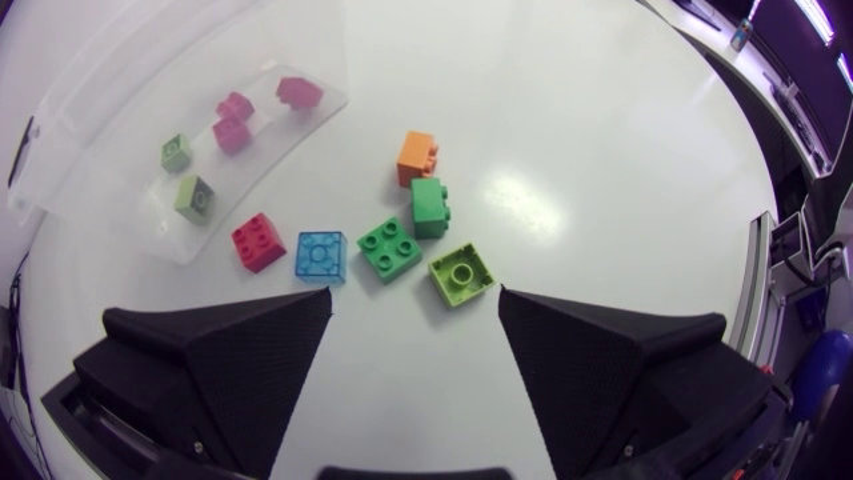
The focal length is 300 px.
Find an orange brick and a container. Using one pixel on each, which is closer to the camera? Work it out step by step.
Orange brick: pixel (416, 160), depth ≈ 20.7 cm
Container: pixel (205, 34), depth ≈ 11.1 cm
Comparison: 11.1 < 20.7
Closer: container
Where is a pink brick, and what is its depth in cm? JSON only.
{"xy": [300, 94], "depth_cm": 21.9}
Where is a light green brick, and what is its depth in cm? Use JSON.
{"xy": [193, 202], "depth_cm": 18.4}
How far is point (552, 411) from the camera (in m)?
0.064
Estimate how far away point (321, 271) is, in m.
0.189
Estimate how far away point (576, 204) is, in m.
0.226
